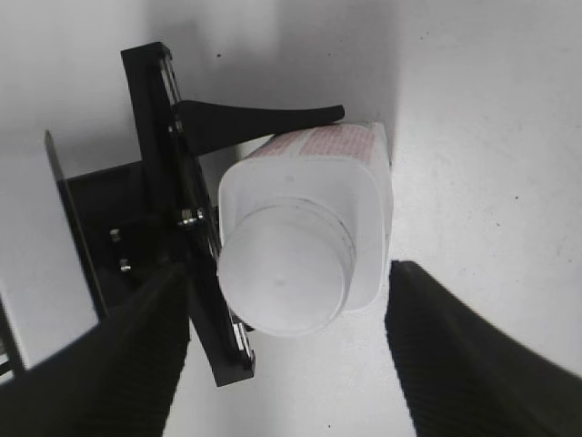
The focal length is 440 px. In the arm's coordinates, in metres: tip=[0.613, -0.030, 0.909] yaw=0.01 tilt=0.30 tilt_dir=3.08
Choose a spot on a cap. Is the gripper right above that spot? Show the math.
Cap: at (285, 267)
Where the gripper would land: (294, 284)
Gap right in the image: about -0.003 m
Gap up in the image: about 0.004 m
Image right, in the arm's axes = (cos(yaw), sin(yaw)) = (cos(0.01), sin(0.01)) = (1.000, 0.010)
Image up, in the arm's axes = (-sin(yaw), cos(yaw)) = (-0.010, 1.000)
Move = gap right * image right + gap up * image up = -0.003 * (1.000, 0.010) + 0.004 * (-0.010, 1.000) = (-0.003, 0.004) m
Target = tip + move = (0.613, -0.030) + (-0.003, 0.004) = (0.610, -0.026) m
Length of the move = sqrt((-0.003)^2 + 0.004^2) = 0.005 m
Lined up (within 0.02 m)? 0.005 < 0.02, so yes
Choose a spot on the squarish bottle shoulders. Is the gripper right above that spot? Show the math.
Squarish bottle shoulders: at (367, 196)
Where the gripper would land: (294, 284)
Gap right in the image: about 0.016 m
Gap up in the image: about 0.016 m
Image right, in the arm's axes = (cos(yaw), sin(yaw)) = (cos(0.01), sin(0.01)) = (1.000, 0.010)
Image up, in the arm's axes = (-sin(yaw), cos(yaw)) = (-0.010, 1.000)
Move = gap right * image right + gap up * image up = 0.016 * (1.000, 0.010) + 0.016 * (-0.010, 1.000) = (0.016, 0.016) m
Target = tip + move = (0.613, -0.030) + (0.016, 0.016) = (0.629, -0.014) m
Length of the move = sqrt(0.016^2 + 0.016^2) = 0.023 m
Lined up (within 0.02 m)? 0.023 >= 0.02, so no
